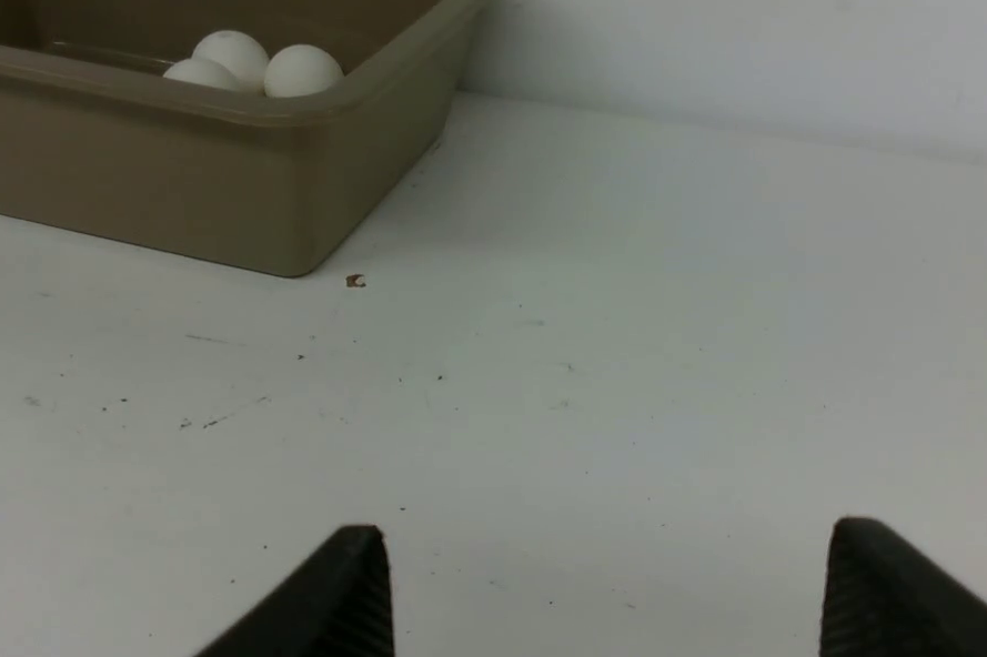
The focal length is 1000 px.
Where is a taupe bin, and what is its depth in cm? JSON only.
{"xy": [27, 16], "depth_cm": 57.2}
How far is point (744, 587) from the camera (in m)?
0.311
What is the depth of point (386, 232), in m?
0.461
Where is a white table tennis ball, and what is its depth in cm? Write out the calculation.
Pixel: (229, 47)
Edges: (206, 37), (265, 75)
Apparent size = √((265 - 206)² + (75 - 37)²) = 70 px
Actual size ≈ 3.5 cm
Distance = focal length × actual size / apparent size = 1000 × 3.5 / 70 = 50.0 cm
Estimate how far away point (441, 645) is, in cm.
28.5
